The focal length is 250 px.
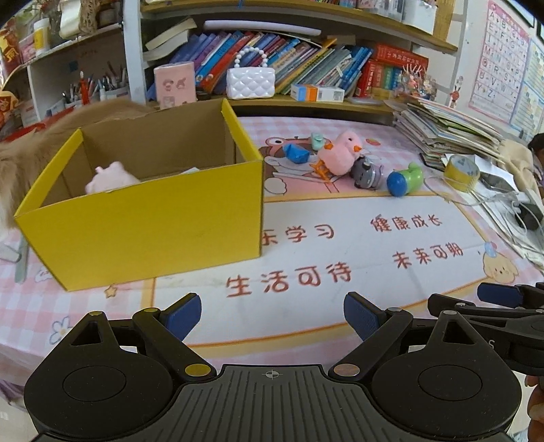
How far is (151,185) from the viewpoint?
175mm

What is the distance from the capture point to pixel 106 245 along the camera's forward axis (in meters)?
0.20

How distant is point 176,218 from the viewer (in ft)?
0.67

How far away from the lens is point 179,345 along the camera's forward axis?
0.232 feet

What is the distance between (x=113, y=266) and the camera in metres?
0.22

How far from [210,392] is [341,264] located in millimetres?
248

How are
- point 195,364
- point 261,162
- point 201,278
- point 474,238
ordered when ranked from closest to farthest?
point 195,364, point 261,162, point 201,278, point 474,238

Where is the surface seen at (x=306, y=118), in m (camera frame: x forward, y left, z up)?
(0.623, -0.088, 0.307)

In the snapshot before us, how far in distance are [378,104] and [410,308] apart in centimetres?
68.3

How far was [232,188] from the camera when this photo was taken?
0.20 metres

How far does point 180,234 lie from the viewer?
21.8 cm

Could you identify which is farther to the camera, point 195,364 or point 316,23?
point 316,23

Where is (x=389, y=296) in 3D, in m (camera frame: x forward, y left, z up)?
(0.251, -0.126, -0.068)

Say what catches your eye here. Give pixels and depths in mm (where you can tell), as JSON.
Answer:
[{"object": "yellow cardboard box", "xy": [146, 221], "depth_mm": 196}, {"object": "fluffy ginger cat", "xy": [20, 153]}, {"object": "white purse", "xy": [250, 81], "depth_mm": 565}, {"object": "pale pink toy", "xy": [108, 179], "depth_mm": 232}]

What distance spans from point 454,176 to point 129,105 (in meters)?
0.70

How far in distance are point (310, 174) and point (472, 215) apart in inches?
12.89

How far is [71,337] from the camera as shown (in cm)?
6.4

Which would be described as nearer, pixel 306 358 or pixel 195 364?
pixel 195 364
